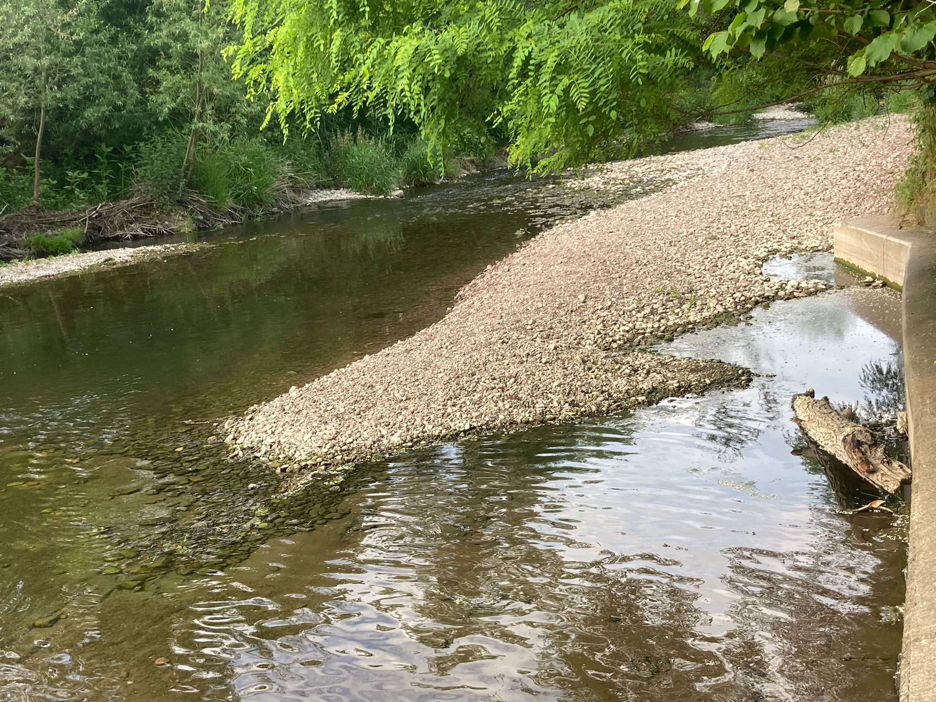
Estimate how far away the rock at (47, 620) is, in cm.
553.9
